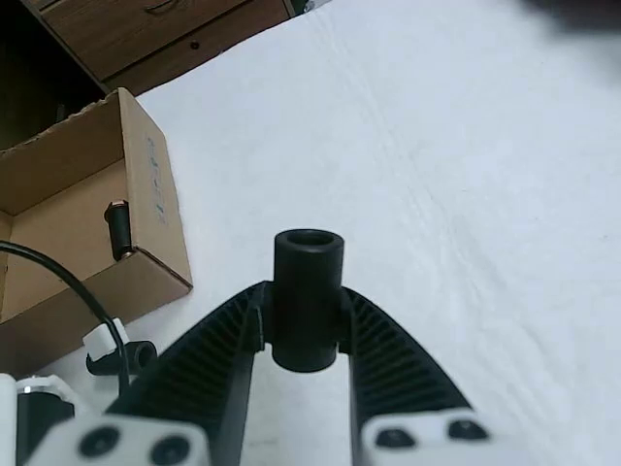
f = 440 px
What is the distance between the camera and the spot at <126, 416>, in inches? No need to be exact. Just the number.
3

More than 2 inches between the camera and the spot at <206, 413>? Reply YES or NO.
YES

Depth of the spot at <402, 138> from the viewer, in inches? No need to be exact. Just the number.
11

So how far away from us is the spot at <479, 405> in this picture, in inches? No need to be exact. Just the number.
7

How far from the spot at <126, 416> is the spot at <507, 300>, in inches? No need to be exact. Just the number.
7

